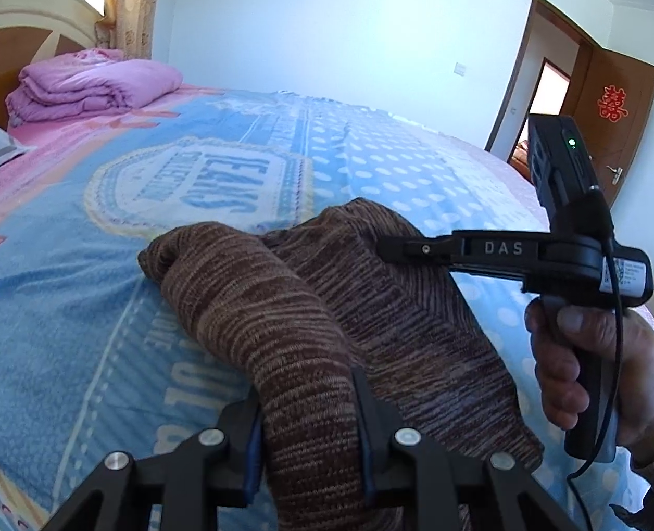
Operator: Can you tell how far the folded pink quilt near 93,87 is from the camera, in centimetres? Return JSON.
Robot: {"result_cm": 58.8}
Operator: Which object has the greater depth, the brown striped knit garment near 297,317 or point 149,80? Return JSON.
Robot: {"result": "point 149,80"}
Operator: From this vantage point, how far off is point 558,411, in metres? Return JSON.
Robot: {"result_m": 0.137}
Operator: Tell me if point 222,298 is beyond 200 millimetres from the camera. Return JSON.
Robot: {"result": false}
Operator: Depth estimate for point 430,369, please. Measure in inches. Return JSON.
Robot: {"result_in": 6.3}
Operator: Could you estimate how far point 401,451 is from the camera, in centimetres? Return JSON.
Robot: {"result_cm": 6.9}
